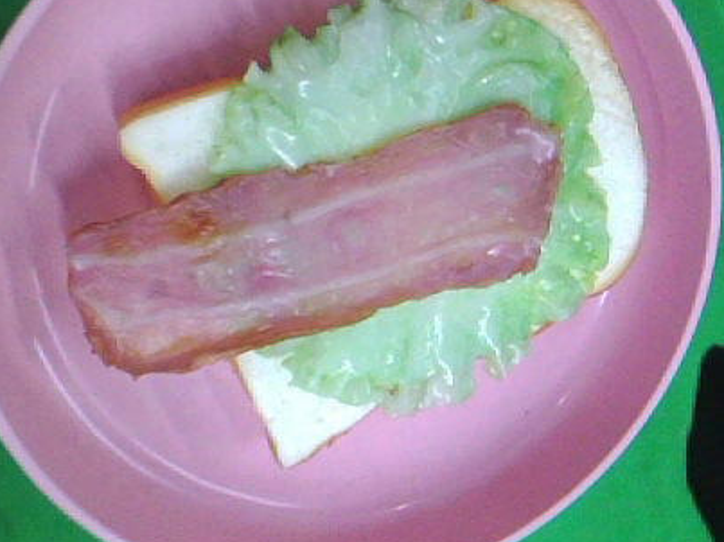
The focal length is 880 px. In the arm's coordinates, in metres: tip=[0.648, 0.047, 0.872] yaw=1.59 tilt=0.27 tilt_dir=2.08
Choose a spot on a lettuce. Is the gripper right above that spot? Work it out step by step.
Lettuce: pixel (406, 58)
Where the gripper would land: (229, 210)
Gap right in the image ≈ 0.047 m
Gap up in the image ≈ 0.037 m
Image right, in the arm's axes = (cos(yaw), sin(yaw)) = (cos(1.59), sin(1.59)) = (-0.019, 1.000)
Image up, in the arm's axes = (-sin(yaw), cos(yaw)) = (-1.000, -0.019)
Move = gap right · image right + gap up · image up = 0.047 · (-0.019, 1.000) + 0.037 · (-1.000, -0.019) = (-0.038, 0.046) m
New position = tip + move = (0.648, 0.047) + (-0.038, 0.046) = (0.610, 0.093) m
Distance to move = √((-0.038)² + 0.046²) = 0.060 m
Lined up (within 0.02 m)? 0.060 ≥ 0.02, so no
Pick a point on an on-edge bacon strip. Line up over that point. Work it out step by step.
On-edge bacon strip: pixel (256, 261)
Where the gripper would land: (229, 210)
Gap right in the image ≈ 0.007 m
Gap up in the image ≈ -0.013 m
Image right, in the arm's axes = (cos(yaw), sin(yaw)) = (cos(1.59), sin(1.59)) = (-0.019, 1.000)
Image up, in the arm's axes = (-sin(yaw), cos(yaw)) = (-1.000, -0.019)
Move = gap right · image right + gap up · image up = 0.007 · (-0.019, 1.000) + (-0.013) · (-1.000, -0.019) = (0.013, 0.007) m
New position = tip + move = (0.648, 0.047) + (0.013, 0.007) = (0.661, 0.054) m
Distance to move = √(0.013² + 0.007²) = 0.015 m
Already lined up (within 0.02 m)? 0.015 < 0.02, so yes
